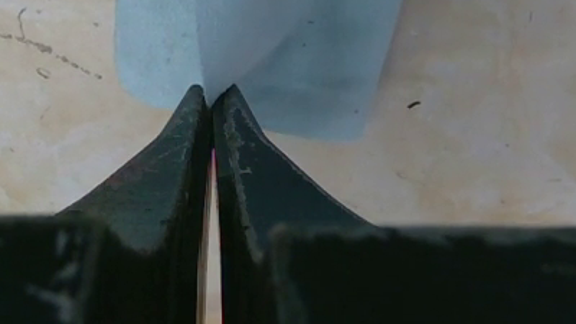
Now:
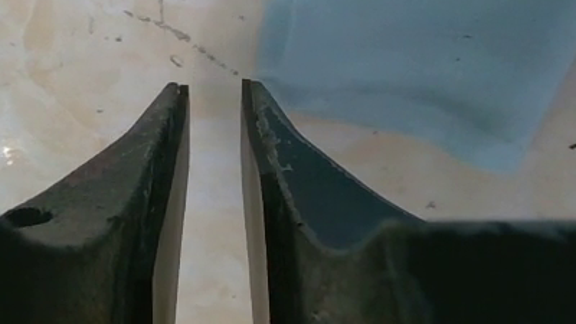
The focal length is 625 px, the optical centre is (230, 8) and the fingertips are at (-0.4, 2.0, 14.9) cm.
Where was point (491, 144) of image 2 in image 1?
[341, 117]
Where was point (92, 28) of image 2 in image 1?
out of view
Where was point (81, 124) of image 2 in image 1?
out of view
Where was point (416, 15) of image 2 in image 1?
[256, 5]
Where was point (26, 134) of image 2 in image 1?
out of view
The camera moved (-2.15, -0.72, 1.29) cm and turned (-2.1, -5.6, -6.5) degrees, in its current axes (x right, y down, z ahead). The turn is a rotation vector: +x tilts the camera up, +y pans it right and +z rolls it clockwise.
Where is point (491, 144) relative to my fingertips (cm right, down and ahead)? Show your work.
Same point in image 1: (341, 117)
Lens distortion: small
Corrected for the turn = (341, 117) rotated by (2.1, 5.6, 6.5) degrees = (392, 111)
Shift in x = 392 - 491 = -99 px
Pixels from centre = 392 - 230 = 162 px
Depth = (focal length * move right - pixels from centre * move ahead) / shift = (625 * (-2.15) - 162 * 1.29) / (-99) = (-1343.75 - 208.98) / (-99) = -1552.73 / (-99) = 15.7 cm
Right of the camera = (x - centre x) * depth / focal length = (491 - 230) * 15.7 / 625 = 6.6 cm
Down from the camera = (y - centre y) * depth / focal length = (144 - 8) * 15.7 / 625 = 3.4 cm
From the fingertips = (right, down, depth) - fingertips = (6.6, 3.4, 15.7) - (-0.4, 2.0, 14.9) = (7.0, 1.4, 0.8) cm
Between the fingers? no
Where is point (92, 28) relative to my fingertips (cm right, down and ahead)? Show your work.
Same point in image 1: out of view, so can't triangulate
Depth ~ 16.1 cm
Right of the camera = (x - centre x) * depth / focal length = (92 - 230) * 16.1 / 625 = -3.6 cm
Down from the camera = (y - centre y) * depth / focal length = (28 - 8) * 16.1 / 625 = 0.5 cm
From the fingertips = (right, down, depth) - fingertips = (-3.6, 0.5, 16.1) - (-0.4, 2.0, 14.9) = (-3.2, -1.5, 1.2) cm
Between the fingers? no
